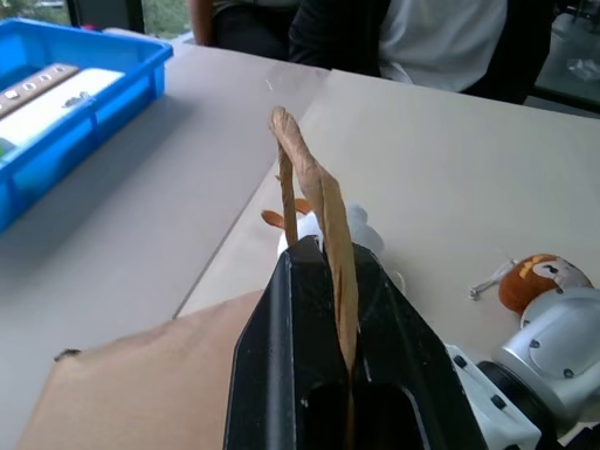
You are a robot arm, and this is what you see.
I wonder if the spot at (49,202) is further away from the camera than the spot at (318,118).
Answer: no
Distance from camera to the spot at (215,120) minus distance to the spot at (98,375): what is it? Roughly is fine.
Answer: 28 centimeters
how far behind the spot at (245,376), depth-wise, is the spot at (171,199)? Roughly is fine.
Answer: 35 centimeters
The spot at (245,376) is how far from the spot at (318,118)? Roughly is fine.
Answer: 52 centimeters
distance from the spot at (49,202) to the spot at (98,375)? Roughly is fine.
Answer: 20 centimeters
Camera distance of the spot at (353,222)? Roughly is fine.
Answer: 34 centimeters
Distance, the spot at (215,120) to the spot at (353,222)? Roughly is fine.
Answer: 26 centimeters
